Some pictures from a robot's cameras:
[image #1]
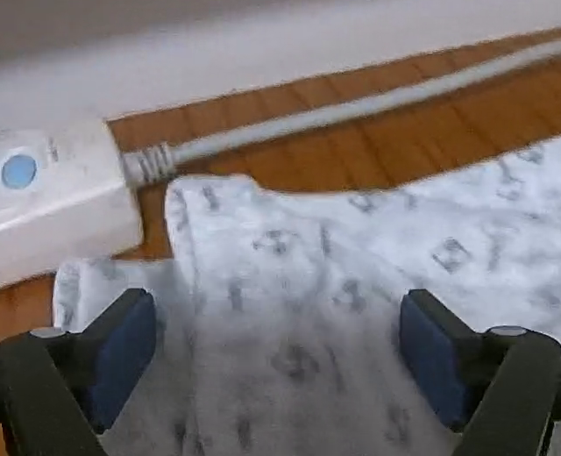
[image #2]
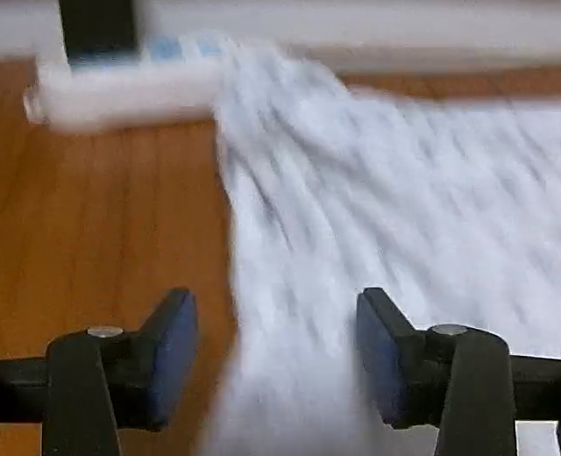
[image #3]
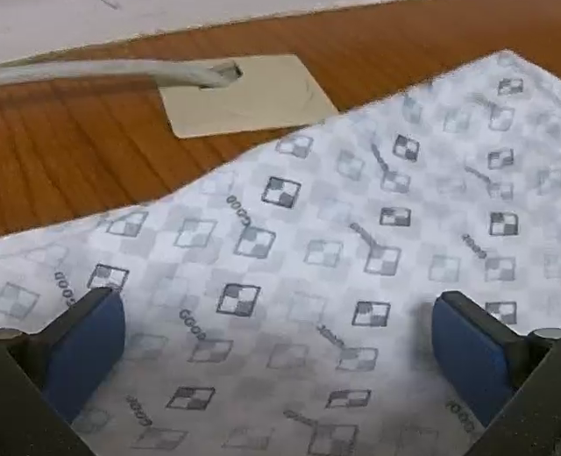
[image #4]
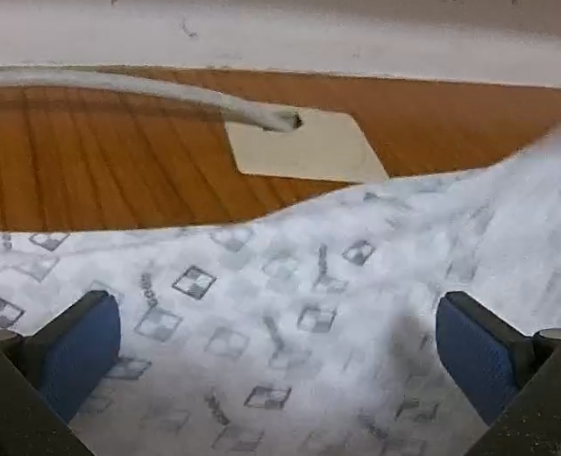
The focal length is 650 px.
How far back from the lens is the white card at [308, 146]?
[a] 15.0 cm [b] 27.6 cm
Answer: b
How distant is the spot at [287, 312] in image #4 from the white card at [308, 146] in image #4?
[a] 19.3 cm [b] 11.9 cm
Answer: b
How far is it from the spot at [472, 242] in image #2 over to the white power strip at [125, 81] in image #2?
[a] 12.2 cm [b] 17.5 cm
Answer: b
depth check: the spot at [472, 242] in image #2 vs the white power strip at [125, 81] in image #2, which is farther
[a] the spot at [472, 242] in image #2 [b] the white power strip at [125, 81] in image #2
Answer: b
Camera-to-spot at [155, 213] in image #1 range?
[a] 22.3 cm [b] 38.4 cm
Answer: a
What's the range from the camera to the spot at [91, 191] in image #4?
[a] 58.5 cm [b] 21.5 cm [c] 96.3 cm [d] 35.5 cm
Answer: b
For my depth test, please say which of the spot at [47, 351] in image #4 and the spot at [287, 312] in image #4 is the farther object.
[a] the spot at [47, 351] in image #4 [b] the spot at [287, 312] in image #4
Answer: b
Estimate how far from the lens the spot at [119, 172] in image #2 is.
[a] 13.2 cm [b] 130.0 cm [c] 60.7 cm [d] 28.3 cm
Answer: d
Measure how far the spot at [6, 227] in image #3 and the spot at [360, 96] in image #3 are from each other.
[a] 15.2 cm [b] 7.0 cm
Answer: a
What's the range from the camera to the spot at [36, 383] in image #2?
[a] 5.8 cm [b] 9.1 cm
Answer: b
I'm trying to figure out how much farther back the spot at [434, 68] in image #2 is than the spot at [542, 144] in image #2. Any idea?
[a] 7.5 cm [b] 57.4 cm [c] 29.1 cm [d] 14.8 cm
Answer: a
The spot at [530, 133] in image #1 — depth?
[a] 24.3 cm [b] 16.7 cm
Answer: a
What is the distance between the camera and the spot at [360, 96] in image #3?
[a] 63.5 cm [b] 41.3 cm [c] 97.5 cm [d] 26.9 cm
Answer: d
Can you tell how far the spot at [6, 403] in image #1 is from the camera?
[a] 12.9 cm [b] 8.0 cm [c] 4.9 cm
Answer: b
